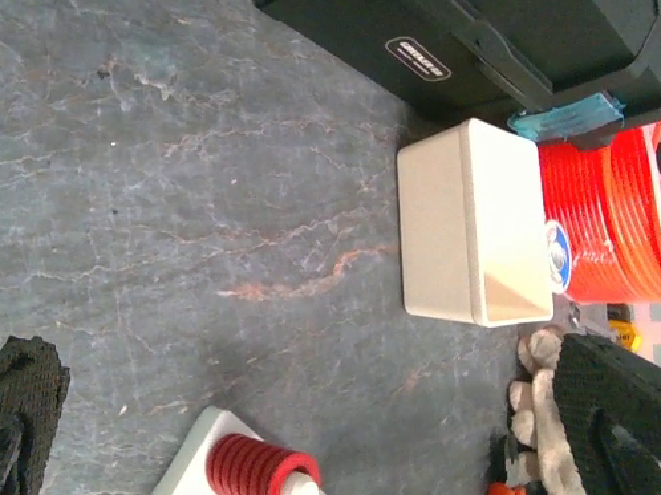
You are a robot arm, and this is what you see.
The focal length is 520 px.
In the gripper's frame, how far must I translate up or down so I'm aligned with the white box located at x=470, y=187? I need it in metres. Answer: In the gripper's frame, the vertical correction needed to align with the white box located at x=470, y=187 is 0.073 metres down.
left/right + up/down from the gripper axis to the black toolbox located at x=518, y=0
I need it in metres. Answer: Shift 0.118 metres to the right and 0.050 metres up.
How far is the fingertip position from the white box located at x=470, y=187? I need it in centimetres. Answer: 29.1 centimetres, roughly.
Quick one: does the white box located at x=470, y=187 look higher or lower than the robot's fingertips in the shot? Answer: The white box located at x=470, y=187 is higher in the shot.
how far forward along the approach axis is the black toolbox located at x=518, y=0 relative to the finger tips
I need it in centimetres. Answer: About 25.5 centimetres along the axis.
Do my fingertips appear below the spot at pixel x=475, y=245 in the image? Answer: Yes.
